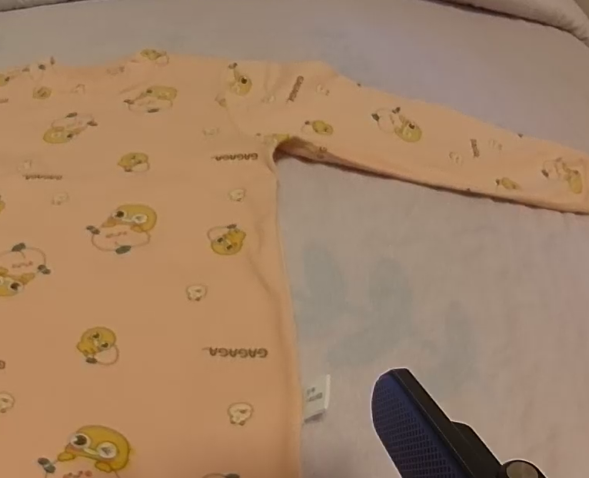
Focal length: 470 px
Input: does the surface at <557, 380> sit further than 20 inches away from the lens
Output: No
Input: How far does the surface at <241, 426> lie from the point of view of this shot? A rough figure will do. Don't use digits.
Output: Nine inches
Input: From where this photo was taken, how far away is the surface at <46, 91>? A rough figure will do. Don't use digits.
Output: Sixteen inches
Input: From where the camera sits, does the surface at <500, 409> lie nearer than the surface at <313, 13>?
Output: Yes
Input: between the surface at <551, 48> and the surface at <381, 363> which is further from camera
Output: The surface at <551, 48>
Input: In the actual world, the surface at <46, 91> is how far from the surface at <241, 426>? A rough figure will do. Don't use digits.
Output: Fourteen inches
